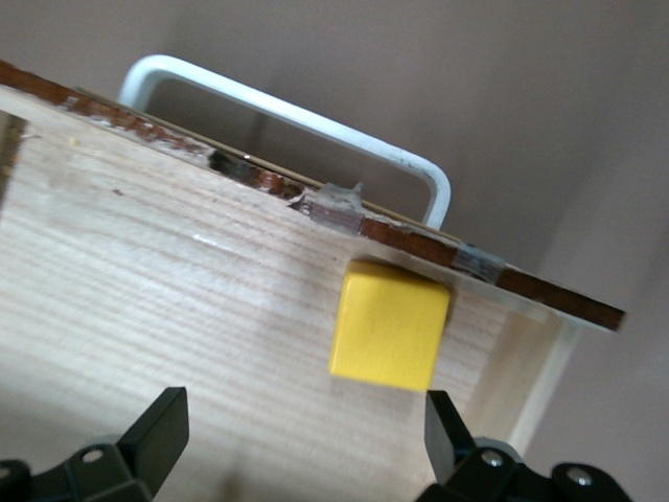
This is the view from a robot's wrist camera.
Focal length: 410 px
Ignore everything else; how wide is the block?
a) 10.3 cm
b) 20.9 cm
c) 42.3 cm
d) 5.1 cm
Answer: d) 5.1 cm
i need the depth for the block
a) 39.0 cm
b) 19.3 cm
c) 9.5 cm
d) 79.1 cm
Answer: b) 19.3 cm
